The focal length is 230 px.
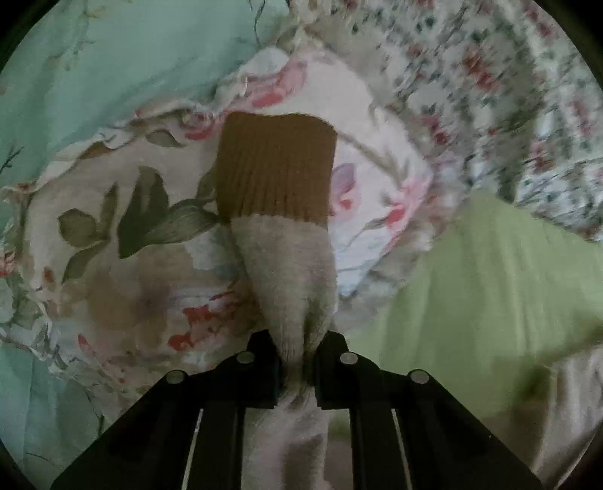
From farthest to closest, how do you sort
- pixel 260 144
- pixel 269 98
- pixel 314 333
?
pixel 269 98
pixel 260 144
pixel 314 333

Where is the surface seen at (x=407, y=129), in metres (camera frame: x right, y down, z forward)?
(0.129, -0.144, 0.224)

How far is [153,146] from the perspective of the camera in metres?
0.112

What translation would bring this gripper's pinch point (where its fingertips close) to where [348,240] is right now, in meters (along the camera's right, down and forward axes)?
(0.035, -0.043, 0.025)

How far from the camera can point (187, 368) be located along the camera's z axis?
124mm

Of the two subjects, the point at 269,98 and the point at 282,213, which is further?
the point at 269,98

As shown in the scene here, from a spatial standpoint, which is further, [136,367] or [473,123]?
[473,123]

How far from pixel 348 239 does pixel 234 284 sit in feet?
0.263

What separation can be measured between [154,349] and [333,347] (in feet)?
0.364

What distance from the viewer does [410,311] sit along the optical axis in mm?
175

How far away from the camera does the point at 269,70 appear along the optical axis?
15.8cm

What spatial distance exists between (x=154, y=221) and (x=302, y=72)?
0.170 metres

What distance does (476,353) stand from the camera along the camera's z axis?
136 mm

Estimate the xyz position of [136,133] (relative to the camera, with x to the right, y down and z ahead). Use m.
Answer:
(-0.102, -0.076, 0.107)

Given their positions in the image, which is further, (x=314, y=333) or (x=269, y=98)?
(x=269, y=98)

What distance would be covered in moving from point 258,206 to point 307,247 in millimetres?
31

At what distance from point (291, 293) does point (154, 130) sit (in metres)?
0.131

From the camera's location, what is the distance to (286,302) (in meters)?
0.093

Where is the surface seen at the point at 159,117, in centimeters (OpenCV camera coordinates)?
(-9.3, -9.1, 11.7)

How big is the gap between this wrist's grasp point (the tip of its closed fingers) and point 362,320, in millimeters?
77

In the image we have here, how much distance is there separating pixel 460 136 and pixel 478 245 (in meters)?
0.138

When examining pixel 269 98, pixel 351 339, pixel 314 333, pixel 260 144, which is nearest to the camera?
pixel 314 333

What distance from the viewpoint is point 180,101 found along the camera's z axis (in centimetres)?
12.6

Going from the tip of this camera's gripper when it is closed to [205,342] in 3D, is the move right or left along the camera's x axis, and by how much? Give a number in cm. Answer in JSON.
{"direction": "left", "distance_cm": 5.5}

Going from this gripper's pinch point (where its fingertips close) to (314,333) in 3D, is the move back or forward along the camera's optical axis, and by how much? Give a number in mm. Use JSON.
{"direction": "back", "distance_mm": 38}

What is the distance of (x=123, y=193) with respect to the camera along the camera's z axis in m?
0.102

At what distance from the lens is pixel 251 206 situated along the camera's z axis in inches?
4.25
